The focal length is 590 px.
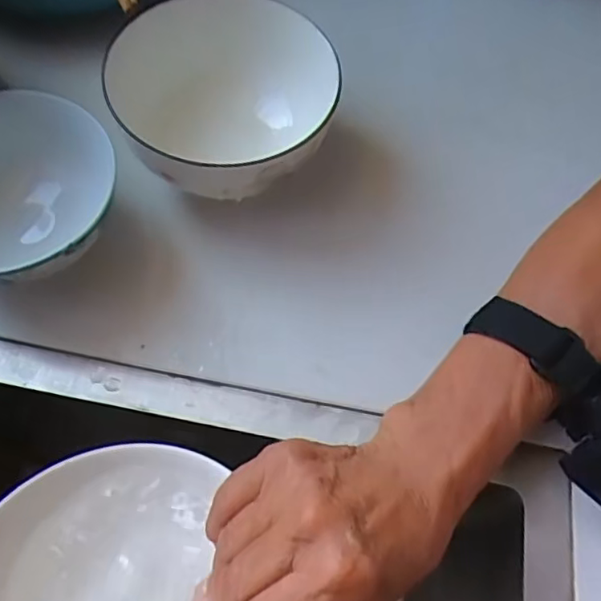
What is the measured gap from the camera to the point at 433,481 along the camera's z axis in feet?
0.870

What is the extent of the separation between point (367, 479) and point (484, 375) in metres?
0.081

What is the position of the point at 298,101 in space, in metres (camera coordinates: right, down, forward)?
(-0.001, -0.126, 0.375)

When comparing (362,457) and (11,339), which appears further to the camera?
(11,339)

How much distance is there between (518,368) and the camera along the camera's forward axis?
290 mm

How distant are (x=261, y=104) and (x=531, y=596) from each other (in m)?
0.317

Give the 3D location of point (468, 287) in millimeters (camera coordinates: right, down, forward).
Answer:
(216, -17, 769)

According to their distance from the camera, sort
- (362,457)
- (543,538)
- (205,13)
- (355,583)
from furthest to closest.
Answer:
(205,13) > (543,538) > (362,457) > (355,583)

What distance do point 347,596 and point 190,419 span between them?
0.435 feet

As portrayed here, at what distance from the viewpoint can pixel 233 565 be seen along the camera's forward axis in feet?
0.814

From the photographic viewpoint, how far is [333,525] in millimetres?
229

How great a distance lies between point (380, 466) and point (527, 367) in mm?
88

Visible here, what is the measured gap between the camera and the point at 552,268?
32.1 cm

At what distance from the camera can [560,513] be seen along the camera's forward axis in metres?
0.306

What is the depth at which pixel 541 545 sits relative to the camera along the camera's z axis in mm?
303

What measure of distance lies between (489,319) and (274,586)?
16.8 cm

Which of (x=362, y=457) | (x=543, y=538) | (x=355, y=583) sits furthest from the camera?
(x=543, y=538)

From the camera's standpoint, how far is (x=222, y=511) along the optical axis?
0.270 m

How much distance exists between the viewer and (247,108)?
383mm

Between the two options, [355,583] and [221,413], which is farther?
[221,413]

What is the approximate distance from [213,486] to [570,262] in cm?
21.7

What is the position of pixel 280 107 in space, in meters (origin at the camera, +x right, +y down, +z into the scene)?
(-0.013, -0.125, 0.380)
